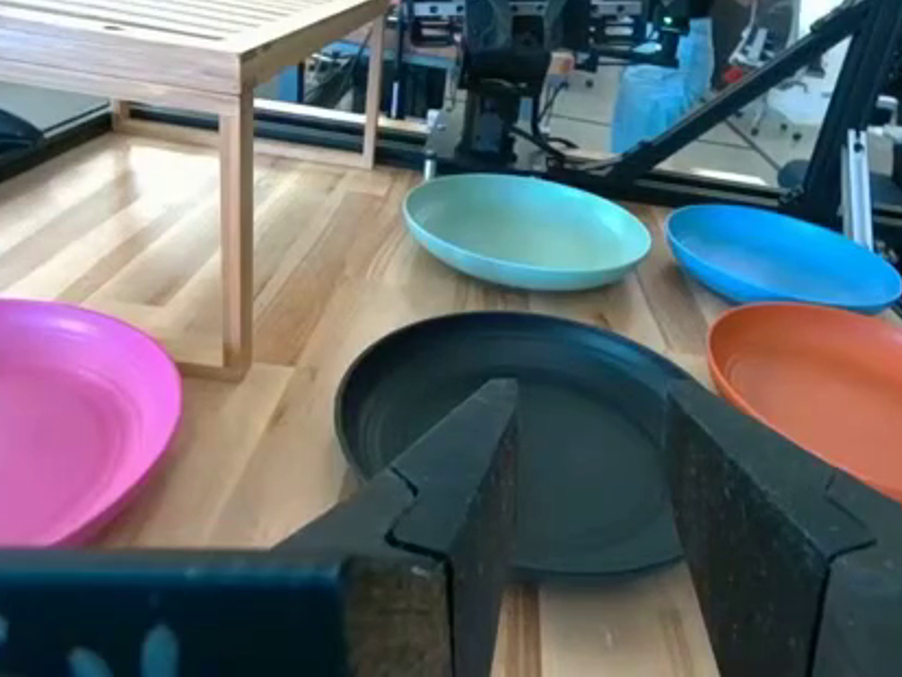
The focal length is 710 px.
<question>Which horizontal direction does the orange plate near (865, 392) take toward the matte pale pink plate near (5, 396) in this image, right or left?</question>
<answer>left</answer>
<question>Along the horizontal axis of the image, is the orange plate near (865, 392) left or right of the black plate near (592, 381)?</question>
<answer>right</answer>
